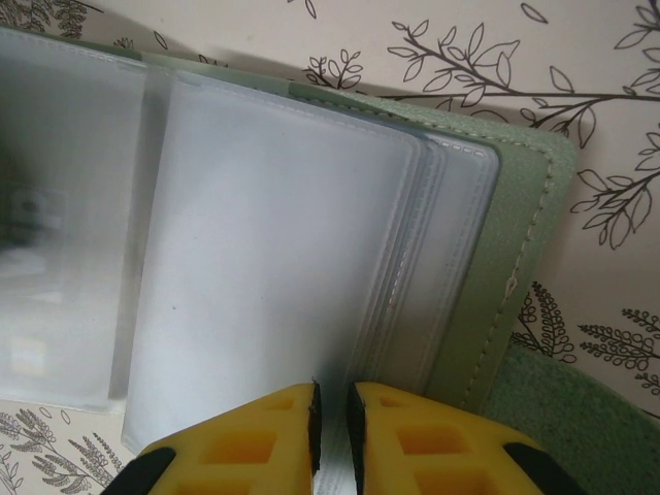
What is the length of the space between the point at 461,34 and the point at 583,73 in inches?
0.92

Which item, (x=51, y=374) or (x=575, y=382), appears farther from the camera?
(x=51, y=374)

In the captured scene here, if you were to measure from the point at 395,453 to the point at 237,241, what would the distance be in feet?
0.178

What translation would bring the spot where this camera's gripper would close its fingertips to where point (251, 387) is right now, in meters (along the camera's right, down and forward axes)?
(-0.021, -0.002, 0.004)

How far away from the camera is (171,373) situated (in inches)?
4.03

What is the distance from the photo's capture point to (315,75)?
0.089 metres

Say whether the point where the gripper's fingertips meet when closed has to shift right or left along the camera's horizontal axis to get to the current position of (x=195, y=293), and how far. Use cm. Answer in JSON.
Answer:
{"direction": "left", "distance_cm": 3.4}

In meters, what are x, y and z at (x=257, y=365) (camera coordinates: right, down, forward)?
(-0.018, 0.028, 0.095)

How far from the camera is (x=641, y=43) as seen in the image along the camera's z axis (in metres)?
0.069

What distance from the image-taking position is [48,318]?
0.110 metres

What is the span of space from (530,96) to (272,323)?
0.232ft

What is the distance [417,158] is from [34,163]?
0.096 m

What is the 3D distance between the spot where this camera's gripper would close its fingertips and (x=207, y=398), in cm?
3.3

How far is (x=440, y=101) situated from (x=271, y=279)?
5.2 centimetres

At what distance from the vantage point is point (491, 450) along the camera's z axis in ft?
0.202

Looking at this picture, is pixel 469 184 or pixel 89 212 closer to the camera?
pixel 469 184

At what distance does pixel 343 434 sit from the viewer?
93 mm

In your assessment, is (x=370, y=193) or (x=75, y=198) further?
(x=75, y=198)

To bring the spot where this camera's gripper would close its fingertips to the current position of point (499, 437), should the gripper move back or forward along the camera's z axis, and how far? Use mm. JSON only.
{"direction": "back", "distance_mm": 28}

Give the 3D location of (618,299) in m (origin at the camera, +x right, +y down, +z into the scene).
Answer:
(0.054, 0.010, 0.076)

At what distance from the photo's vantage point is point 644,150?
2.79 inches

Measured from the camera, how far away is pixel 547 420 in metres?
0.082

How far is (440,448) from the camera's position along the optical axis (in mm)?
72

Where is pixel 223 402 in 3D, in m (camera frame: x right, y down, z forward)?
(-0.027, 0.039, 0.100)

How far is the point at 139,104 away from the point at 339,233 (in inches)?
2.26
